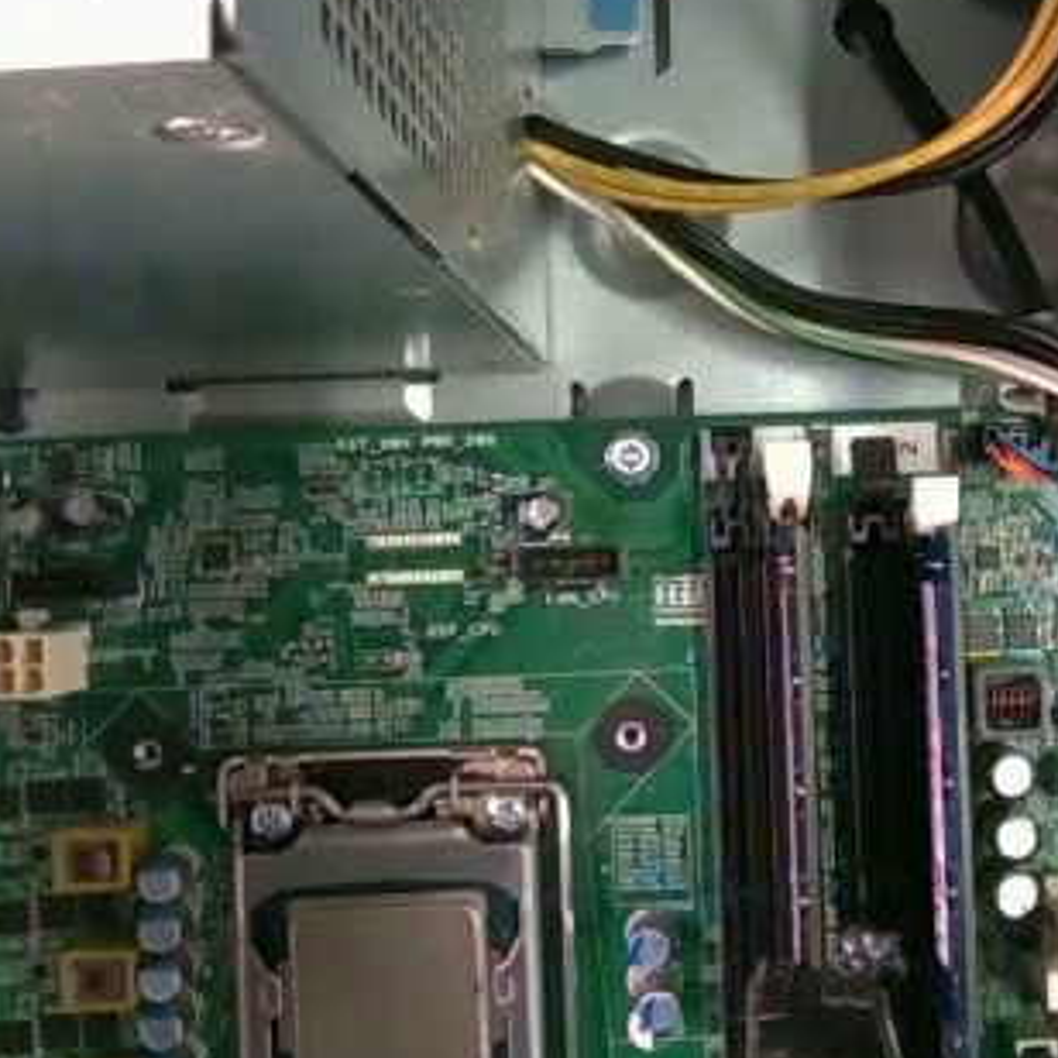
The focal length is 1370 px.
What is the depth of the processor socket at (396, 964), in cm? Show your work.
Physical size ≈ 4.9 cm
Edge pixels: (242, 975), (565, 954)
Size in the image = √((565 - 242)² + (975 - 954)²) = 324 px
Depth = focal length × physical size / size in the image = 1370 × 4.9 / 324 = 20.7 cm
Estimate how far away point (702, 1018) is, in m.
0.211
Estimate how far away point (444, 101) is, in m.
0.138
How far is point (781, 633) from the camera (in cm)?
20.8
